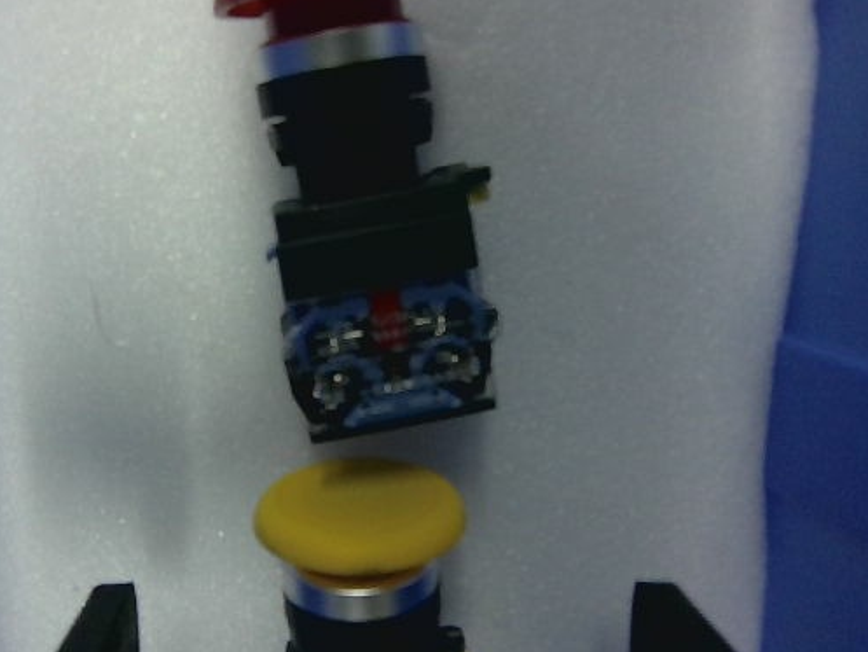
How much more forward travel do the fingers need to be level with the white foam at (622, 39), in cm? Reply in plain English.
The gripper's remaining advance to be level with the white foam at (622, 39) is 1.0 cm.
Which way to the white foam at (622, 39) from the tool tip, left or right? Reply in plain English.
Relative to the gripper, the white foam at (622, 39) is on the right.
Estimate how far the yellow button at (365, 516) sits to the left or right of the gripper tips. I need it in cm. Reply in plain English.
For the fingers to line up with the yellow button at (365, 516), the hand should shift 0.6 cm left.
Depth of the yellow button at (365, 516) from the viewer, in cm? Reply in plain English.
The z-distance from the camera to the yellow button at (365, 516) is 14.5 cm.
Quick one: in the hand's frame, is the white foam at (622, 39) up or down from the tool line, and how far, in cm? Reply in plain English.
In the gripper's frame, the white foam at (622, 39) sits relative to its pointing line, up or down, at 10.9 cm up.
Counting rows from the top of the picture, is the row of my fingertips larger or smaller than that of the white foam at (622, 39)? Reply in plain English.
The row number is larger for the fingertips.
